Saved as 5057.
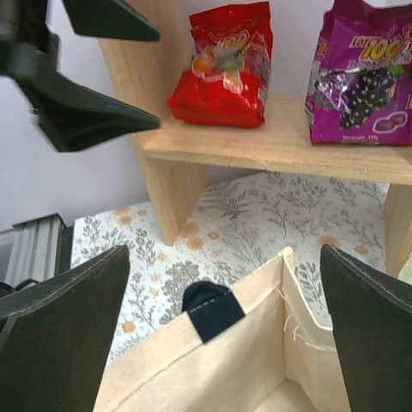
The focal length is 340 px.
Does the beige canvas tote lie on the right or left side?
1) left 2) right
2

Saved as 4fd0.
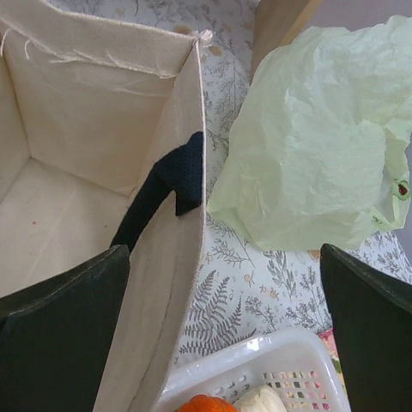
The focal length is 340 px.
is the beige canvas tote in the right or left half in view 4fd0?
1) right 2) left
2

